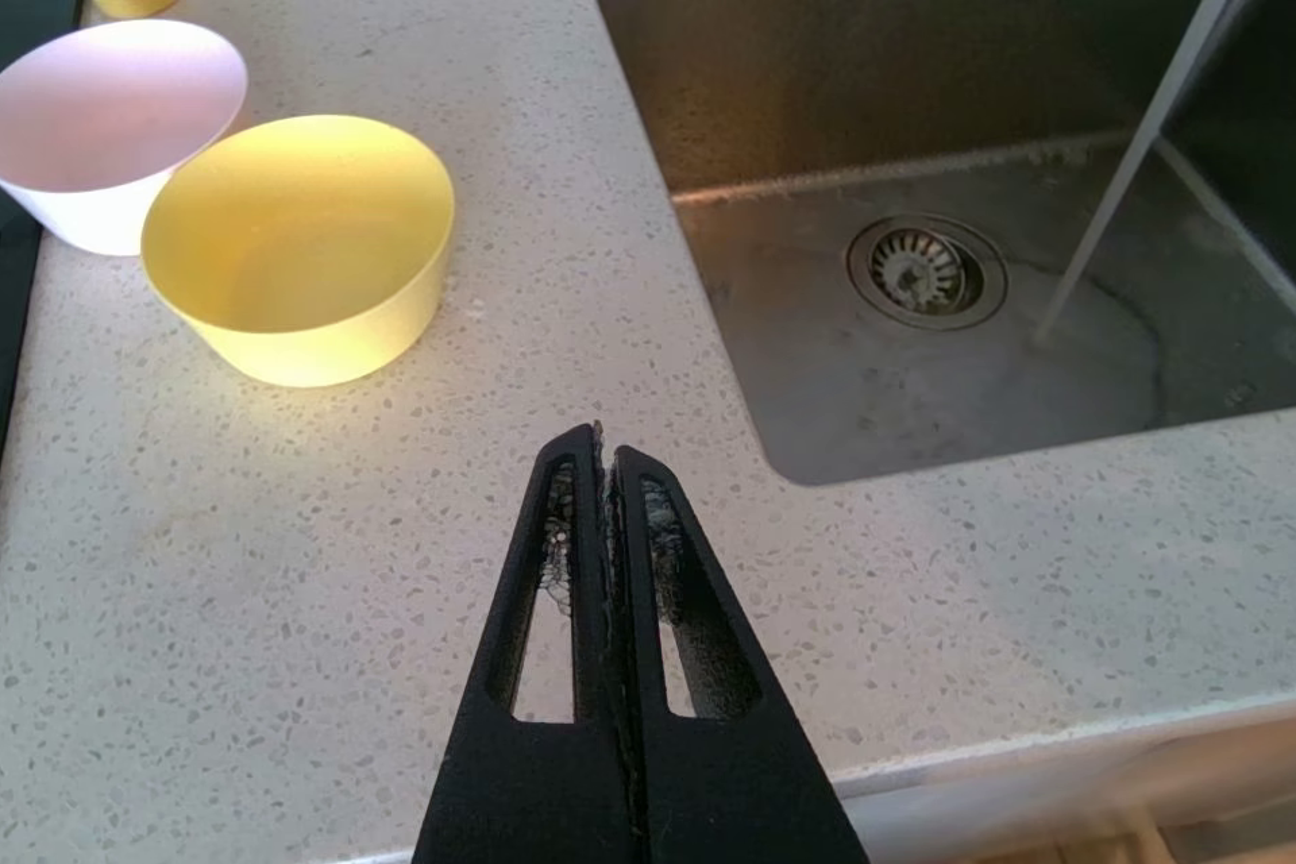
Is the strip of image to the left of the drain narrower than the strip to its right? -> no
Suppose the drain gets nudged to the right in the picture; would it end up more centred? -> no
